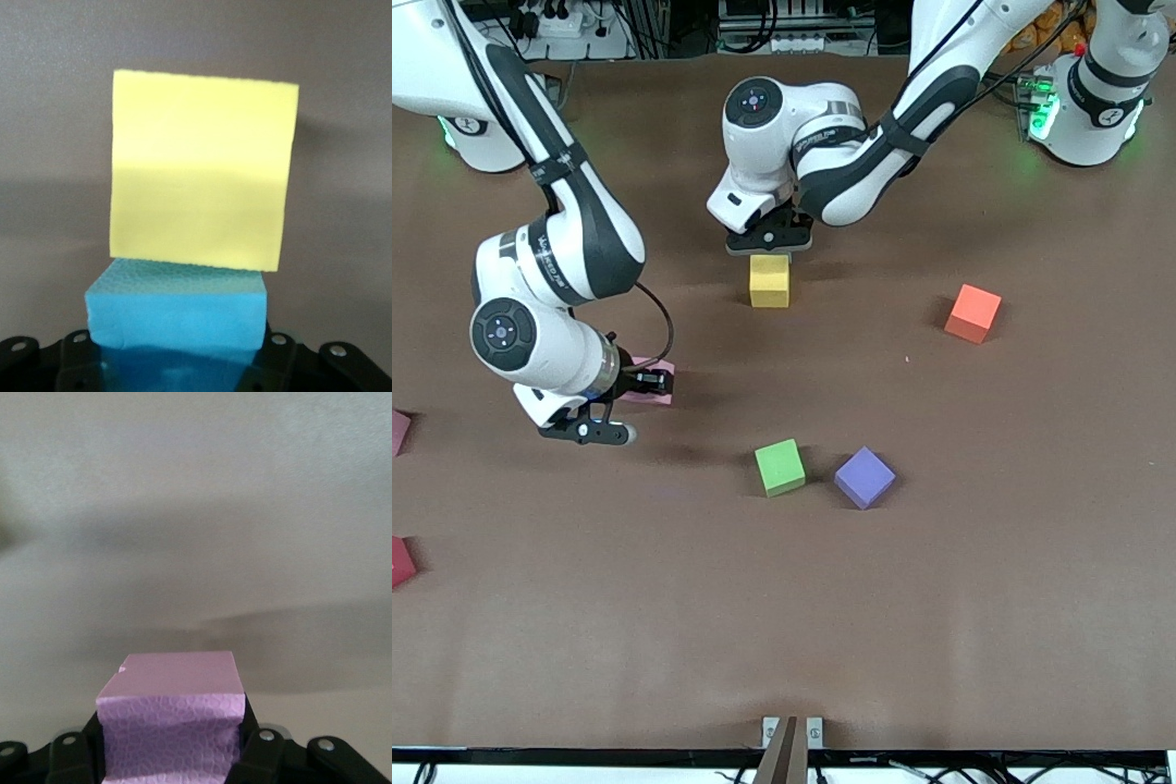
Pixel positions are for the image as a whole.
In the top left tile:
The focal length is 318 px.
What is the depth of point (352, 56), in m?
0.14
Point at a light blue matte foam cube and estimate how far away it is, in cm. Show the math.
Location: (177, 315)
Edge pixels: (85, 300), (265, 319)
Apparent size = sqrt((265 - 85)^2 + (319 - 300)^2) = 181 px
Physical size ≈ 6.1 cm
Distance from the camera = focal length * physical size / apparent size = 318 * 6.1 / 181 = 10.7 cm
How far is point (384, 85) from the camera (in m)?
0.15
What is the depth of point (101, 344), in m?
0.11
